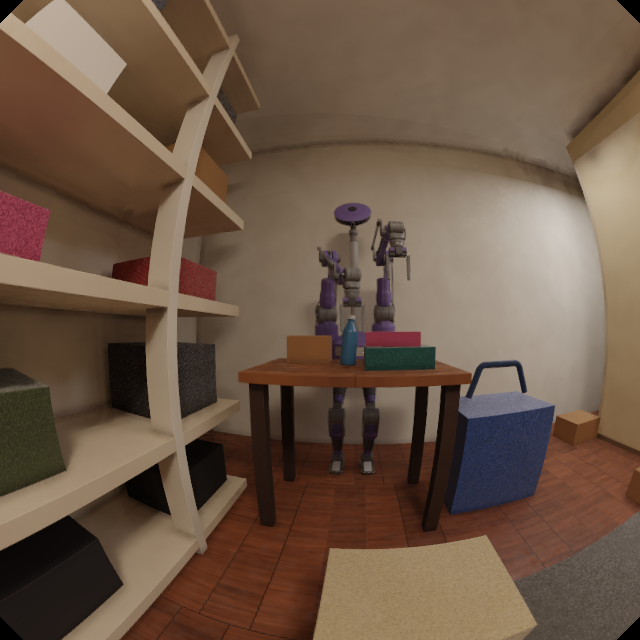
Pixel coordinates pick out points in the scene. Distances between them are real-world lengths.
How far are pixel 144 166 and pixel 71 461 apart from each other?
2.863ft

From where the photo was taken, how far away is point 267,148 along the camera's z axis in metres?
2.088

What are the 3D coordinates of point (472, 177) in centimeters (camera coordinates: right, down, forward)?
(137.5, -128.5, 185.2)

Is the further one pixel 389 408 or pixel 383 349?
pixel 389 408

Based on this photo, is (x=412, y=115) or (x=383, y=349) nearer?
(x=383, y=349)

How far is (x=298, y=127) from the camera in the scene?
1.812 metres

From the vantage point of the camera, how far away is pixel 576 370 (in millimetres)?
1631

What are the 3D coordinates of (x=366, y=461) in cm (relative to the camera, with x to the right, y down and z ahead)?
(29.8, 90.7, 150.1)

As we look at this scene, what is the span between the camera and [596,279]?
161.6 cm

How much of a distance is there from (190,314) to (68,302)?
574 millimetres

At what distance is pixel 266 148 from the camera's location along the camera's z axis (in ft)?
6.846

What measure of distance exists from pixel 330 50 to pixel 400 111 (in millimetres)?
782

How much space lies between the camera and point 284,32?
0.855 metres

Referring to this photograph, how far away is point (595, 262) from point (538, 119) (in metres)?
1.583

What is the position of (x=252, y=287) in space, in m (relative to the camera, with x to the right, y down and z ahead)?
(-0.544, -0.262, 2.063)

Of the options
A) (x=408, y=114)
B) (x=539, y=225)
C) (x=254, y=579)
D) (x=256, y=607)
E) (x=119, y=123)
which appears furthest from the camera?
(x=539, y=225)

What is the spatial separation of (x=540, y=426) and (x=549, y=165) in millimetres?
2669

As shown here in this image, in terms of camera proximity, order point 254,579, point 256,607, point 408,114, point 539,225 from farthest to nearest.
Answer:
point 539,225
point 408,114
point 254,579
point 256,607

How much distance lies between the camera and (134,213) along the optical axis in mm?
895

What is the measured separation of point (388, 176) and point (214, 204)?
5.297ft

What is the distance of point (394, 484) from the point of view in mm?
1271

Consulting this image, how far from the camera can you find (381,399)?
189.1cm

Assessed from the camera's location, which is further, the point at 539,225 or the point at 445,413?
the point at 539,225
